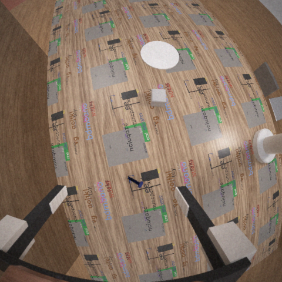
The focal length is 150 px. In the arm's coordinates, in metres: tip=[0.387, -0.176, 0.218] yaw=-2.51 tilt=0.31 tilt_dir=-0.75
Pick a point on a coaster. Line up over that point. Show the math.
Coaster: at (160, 55)
Where the gripper would land: (129, 176)
Error right in the image ≈ 0.079 m
Error up in the image ≈ 0.289 m
Image right, in the arm's axes = (cos(yaw), sin(yaw)) = (cos(-2.51), sin(-2.51)) = (-0.807, -0.590)
Image up, in the arm's axes = (-sin(yaw), cos(yaw)) = (0.590, -0.807)
Move = error right · image right + error up · image up = 0.079 · (-0.807, -0.590) + 0.289 · (0.590, -0.807) = (0.107, -0.280) m
Goal = tip + move = (0.387, -0.176) + (0.107, -0.280) = (0.494, -0.456) m
Length of the move = √(0.107² + (-0.280)²) = 0.300 m
Lined up to begin with (within 0.02 m)? 0.300 ≥ 0.02, so no
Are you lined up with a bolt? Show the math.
Bolt: at (136, 182)
Where the gripper would land: (129, 176)
Error right in the image ≈ 0.014 m
Error up in the image ≈ -0.011 m
Image right, in the arm's axes = (cos(yaw), sin(yaw)) = (cos(-2.51), sin(-2.51)) = (-0.807, -0.590)
Image up, in the arm's axes = (-sin(yaw), cos(yaw)) = (0.590, -0.807)
Move = error right · image right + error up · image up = 0.014 · (-0.807, -0.590) + (-0.011) · (0.590, -0.807) = (-0.018, 0.001) m
Goal = tip + move = (0.387, -0.176) + (-0.018, 0.001) = (0.369, -0.175) m
Length of the move = √((-0.018)² + 0.001²) = 0.018 m
Lined up (within 0.02 m)? 0.018 < 0.02, so yes
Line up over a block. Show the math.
Block: at (158, 97)
Where the gripper would land: (129, 176)
Error right in the image ≈ 0.059 m
Error up in the image ≈ 0.155 m
Image right, in the arm's axes = (cos(yaw), sin(yaw)) = (cos(-2.51), sin(-2.51)) = (-0.807, -0.590)
Image up, in the arm's axes = (-sin(yaw), cos(yaw)) = (0.590, -0.807)
Move = error right · image right + error up · image up = 0.059 · (-0.807, -0.590) + 0.155 · (0.590, -0.807) = (0.044, -0.160) m
Goal = tip + move = (0.387, -0.176) + (0.044, -0.160) = (0.431, -0.336) m
Length of the move = √(0.044² + (-0.160)²) = 0.166 m
Lined up to begin with (within 0.02 m)? 0.166 ≥ 0.02, so no
